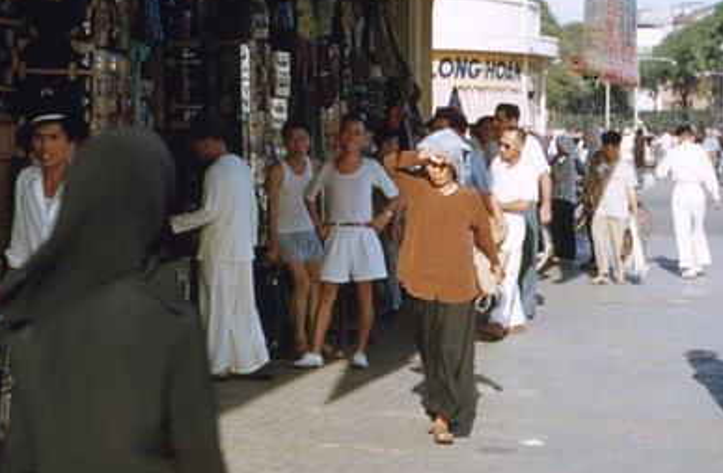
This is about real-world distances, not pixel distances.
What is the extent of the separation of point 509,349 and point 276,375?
2.52 meters

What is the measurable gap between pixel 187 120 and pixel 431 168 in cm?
340

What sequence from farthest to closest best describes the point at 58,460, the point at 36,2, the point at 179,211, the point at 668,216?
1. the point at 668,216
2. the point at 179,211
3. the point at 36,2
4. the point at 58,460

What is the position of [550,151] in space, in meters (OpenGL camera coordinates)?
(3.78, 1.70, -32.19)

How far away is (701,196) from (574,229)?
3.53 metres

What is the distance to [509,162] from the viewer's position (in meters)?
14.4

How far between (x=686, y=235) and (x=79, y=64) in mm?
11968

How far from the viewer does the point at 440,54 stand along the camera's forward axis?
38.1m

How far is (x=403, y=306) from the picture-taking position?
16765 mm

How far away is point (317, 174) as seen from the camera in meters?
12.2

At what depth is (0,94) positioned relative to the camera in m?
9.63

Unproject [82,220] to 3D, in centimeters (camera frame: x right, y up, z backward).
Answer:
(-52, 3, -295)

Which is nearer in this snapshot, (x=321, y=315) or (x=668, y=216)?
(x=321, y=315)

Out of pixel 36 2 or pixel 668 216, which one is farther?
pixel 668 216

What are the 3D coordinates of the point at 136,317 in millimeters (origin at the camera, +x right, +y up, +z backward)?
(-413, -149, -2926)

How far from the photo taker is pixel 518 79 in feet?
131

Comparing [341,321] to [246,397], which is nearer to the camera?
[246,397]

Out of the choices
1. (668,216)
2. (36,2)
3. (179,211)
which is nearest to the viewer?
(36,2)

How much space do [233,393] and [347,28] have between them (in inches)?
238

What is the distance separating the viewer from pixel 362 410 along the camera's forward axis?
1050cm

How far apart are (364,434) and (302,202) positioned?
2.98m

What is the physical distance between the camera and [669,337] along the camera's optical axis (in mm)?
14359

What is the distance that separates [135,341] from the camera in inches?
115
